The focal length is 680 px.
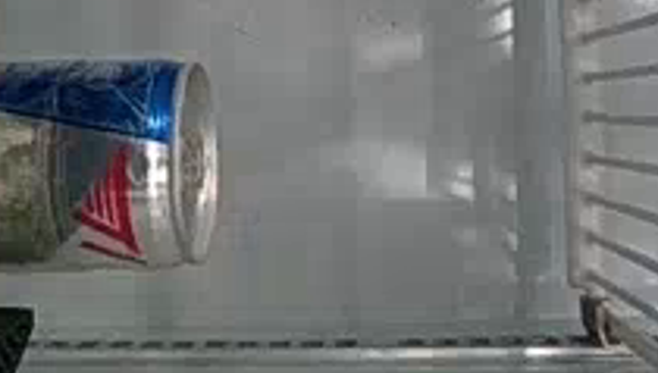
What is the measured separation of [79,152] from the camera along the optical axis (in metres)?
0.146

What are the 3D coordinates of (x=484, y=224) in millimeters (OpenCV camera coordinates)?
(69, 16, 315)

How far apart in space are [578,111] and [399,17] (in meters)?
0.086

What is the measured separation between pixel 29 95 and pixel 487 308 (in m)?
0.230

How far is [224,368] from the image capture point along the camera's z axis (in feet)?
0.939

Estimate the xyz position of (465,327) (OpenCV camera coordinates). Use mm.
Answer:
(60, 62, 317)

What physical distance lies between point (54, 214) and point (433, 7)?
0.209m

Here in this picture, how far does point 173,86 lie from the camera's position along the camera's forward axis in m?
0.153

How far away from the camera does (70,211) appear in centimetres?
14.8

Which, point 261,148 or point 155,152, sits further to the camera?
point 261,148

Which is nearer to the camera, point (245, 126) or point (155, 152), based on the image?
point (155, 152)

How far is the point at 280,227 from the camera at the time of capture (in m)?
0.316

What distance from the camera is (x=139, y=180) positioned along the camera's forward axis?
14.7 centimetres

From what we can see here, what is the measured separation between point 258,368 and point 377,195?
0.091m

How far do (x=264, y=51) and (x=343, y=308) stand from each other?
0.403ft

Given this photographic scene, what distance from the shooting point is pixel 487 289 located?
1.040 feet

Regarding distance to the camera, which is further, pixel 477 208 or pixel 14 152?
pixel 477 208

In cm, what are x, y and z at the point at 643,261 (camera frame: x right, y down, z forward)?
(11.0, 2.6, 25.1)

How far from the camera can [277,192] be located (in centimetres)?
31.4

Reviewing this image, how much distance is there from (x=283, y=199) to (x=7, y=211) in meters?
0.174

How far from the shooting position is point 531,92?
31.0 centimetres
